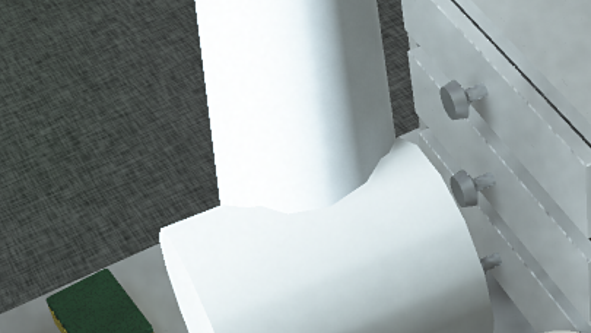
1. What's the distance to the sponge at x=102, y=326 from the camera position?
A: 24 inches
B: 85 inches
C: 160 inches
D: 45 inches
D: 45 inches
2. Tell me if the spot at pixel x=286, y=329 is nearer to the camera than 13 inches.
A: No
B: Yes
A: No
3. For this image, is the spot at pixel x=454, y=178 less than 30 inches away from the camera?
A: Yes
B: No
B: No
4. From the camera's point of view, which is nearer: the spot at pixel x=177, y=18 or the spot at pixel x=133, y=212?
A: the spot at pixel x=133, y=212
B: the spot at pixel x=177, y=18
A: the spot at pixel x=133, y=212
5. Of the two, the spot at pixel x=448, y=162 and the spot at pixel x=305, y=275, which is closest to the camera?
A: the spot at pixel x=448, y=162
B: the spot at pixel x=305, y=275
B: the spot at pixel x=305, y=275
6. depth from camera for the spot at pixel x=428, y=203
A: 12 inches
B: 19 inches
B: 19 inches
